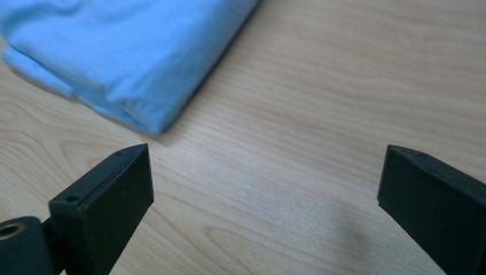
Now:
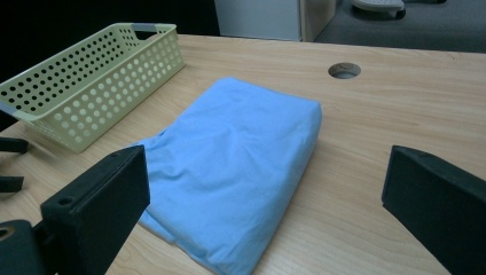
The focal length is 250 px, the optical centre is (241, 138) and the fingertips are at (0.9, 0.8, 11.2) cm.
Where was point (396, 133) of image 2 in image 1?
out of view
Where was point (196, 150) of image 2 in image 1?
out of view
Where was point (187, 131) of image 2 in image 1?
out of view
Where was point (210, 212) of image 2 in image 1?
[110, 44]
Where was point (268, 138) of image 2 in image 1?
out of view
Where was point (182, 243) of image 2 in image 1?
[85, 95]
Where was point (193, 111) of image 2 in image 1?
out of view
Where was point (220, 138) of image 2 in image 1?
out of view
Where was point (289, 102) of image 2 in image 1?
out of view
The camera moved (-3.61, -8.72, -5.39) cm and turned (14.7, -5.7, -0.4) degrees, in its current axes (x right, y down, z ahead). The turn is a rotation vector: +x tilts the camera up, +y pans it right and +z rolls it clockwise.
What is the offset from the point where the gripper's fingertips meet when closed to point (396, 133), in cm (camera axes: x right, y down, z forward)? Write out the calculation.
Same point in image 1: out of view, so can't triangulate
Depth by eye ≈ 29.5 cm
Right of the camera = (x - centre x) * depth / focal length = (396 - 241) * 29.5 / 250 = 18.3 cm
Down from the camera = (y - centre y) * depth / focal length = (133 - 138) * 29.5 / 250 = -0.6 cm
Offset = (right, down, depth) - fingertips = (18.3, -0.6, 29.5) - (0.9, 0.8, 11.2) = (17.4, -1.4, 18.3) cm
Between the fingers? no
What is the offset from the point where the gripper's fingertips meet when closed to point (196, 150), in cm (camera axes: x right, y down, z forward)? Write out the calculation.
Same point in image 1: out of view, so can't triangulate
Depth by eye ≈ 28.6 cm
Right of the camera = (x - centre x) * depth / focal length = (196 - 241) * 28.6 / 250 = -5.1 cm
Down from the camera = (y - centre y) * depth / focal length = (150 - 138) * 28.6 / 250 = 1.4 cm
Offset = (right, down, depth) - fingertips = (-5.1, 1.4, 28.6) - (0.9, 0.8, 11.2) = (-6.0, 0.6, 17.4) cm
Between the fingers? no
